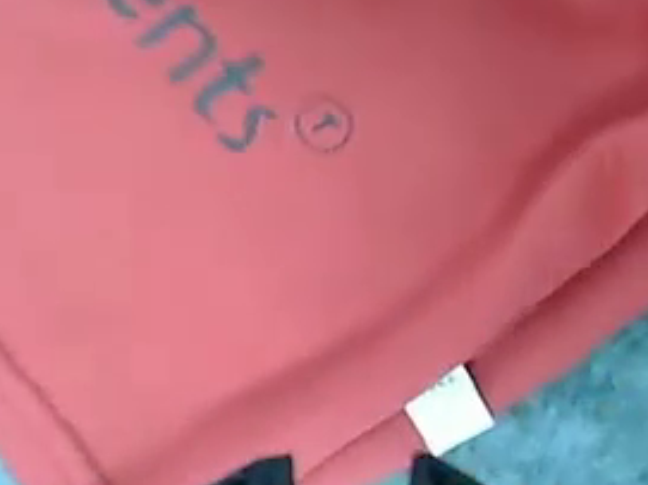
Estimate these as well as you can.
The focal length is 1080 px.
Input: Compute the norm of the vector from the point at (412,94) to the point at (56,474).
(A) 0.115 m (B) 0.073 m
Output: (A)
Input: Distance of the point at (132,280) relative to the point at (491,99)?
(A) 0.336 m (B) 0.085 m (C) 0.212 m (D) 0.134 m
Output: (B)
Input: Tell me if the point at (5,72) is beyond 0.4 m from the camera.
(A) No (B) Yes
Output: (A)
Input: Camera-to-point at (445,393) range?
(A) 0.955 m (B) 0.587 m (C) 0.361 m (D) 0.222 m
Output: (D)
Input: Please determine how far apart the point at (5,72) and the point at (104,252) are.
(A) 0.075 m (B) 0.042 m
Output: (B)
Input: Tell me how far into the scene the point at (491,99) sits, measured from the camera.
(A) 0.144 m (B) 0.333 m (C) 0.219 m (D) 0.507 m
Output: (C)
